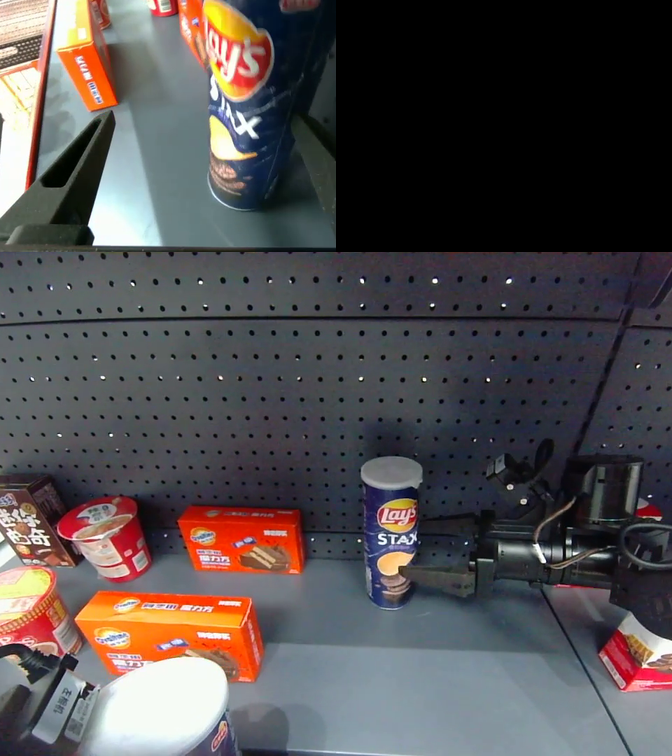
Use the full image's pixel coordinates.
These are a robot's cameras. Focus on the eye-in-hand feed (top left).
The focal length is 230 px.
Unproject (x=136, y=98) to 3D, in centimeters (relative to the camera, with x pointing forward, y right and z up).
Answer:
(35.0, -4.7, 4.1)

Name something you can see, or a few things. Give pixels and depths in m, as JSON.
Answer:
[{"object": "can", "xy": [245, 119], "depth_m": 0.118}]

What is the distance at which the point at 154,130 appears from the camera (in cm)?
30.7

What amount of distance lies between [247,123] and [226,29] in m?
0.05

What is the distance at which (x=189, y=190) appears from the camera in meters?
0.25

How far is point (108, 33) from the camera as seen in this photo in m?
0.48

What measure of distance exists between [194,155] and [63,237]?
0.712ft

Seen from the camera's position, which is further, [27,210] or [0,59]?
[0,59]

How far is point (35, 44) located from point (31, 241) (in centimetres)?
70.9

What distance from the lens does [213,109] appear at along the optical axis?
5.17 inches

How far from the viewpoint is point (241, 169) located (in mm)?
153

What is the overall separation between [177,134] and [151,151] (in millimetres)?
40

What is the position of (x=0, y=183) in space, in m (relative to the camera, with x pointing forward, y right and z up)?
(0.473, -0.320, -0.110)

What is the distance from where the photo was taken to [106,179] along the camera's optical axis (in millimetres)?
271

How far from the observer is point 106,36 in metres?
0.47

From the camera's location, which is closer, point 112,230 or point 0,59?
point 112,230

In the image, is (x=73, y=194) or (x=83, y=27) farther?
(x=83, y=27)

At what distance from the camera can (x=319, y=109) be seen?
194mm
